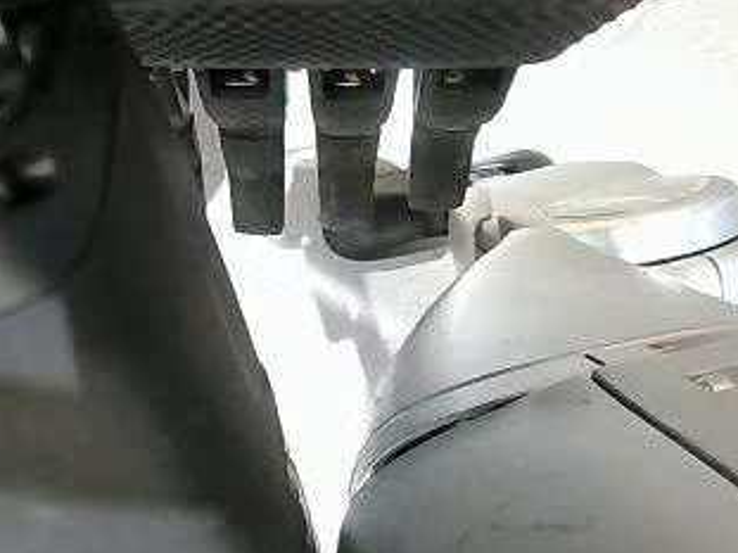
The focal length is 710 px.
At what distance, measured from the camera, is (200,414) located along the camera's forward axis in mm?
63

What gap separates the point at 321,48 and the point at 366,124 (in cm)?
8.3

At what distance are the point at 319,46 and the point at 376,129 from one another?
0.298 feet

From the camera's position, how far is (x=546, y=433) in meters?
0.10

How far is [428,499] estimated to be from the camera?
89 mm

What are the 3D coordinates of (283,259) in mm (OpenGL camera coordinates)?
(-75, 14, -621)

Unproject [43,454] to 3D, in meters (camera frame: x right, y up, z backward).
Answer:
(-0.027, -0.015, -0.057)

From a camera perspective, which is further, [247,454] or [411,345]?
[411,345]

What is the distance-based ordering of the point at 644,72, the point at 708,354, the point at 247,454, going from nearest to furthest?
the point at 247,454, the point at 708,354, the point at 644,72

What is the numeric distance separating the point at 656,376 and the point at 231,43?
0.08 m

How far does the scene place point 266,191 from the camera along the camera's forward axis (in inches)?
6.50

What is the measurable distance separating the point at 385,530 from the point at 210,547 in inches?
1.13

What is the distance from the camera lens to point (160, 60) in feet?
0.28

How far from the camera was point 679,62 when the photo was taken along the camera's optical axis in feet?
2.12

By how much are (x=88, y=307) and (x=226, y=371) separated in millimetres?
16

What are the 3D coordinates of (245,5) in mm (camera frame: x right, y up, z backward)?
(-12, 25, -69)

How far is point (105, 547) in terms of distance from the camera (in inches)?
2.49

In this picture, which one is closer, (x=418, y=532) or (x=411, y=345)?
(x=418, y=532)

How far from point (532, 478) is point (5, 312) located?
0.202ft

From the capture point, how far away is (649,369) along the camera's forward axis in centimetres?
11.2

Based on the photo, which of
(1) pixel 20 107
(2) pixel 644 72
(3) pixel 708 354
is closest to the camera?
(1) pixel 20 107

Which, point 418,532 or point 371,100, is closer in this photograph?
point 418,532

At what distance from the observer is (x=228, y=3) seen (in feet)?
0.22
